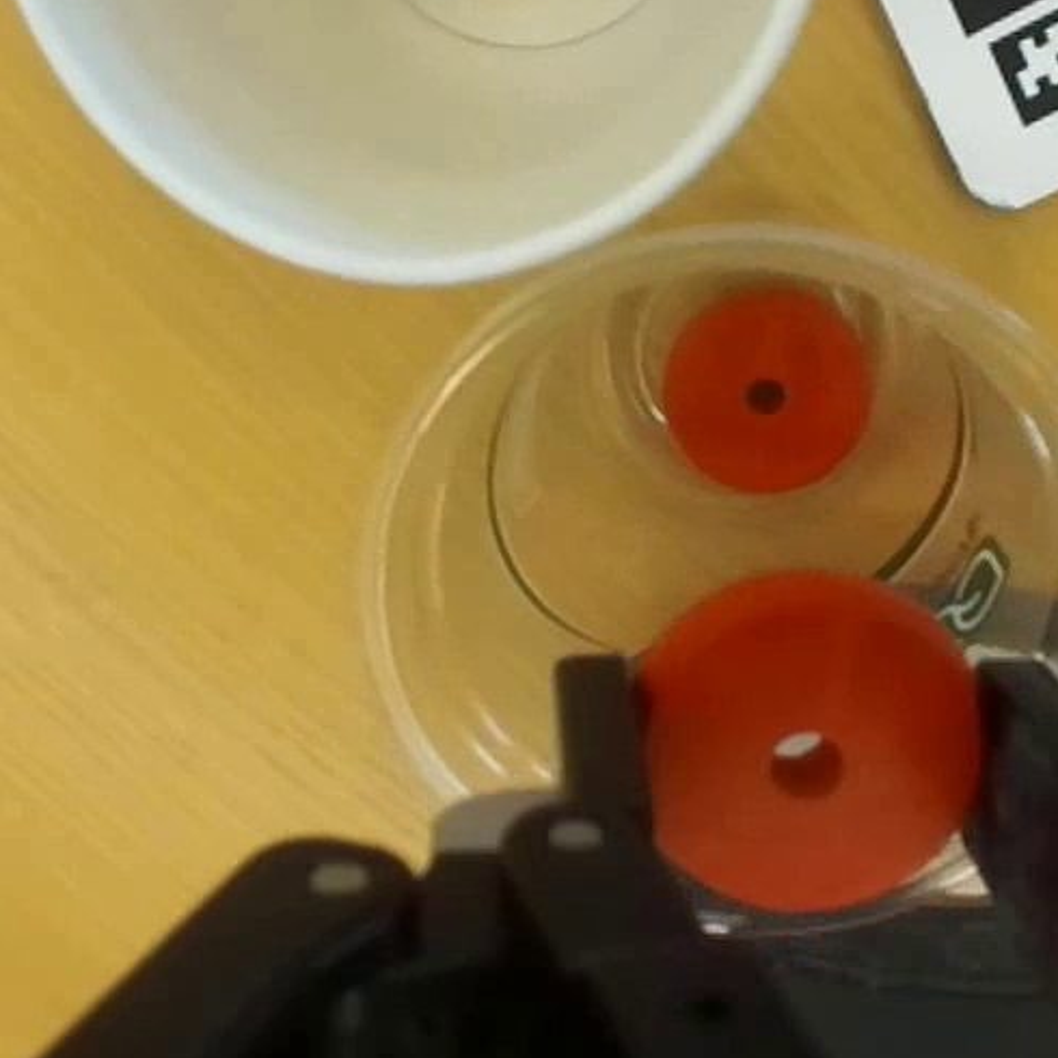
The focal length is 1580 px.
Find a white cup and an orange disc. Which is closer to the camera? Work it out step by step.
White cup: at (413, 46), depth ~ 26.1 cm
Orange disc: at (806, 679), depth ~ 16.3 cm
Comparison: 16.3 < 26.1
Closer to the camera: orange disc
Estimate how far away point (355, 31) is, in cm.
25.1
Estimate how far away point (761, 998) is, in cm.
9.8
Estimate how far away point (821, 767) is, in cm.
16.9
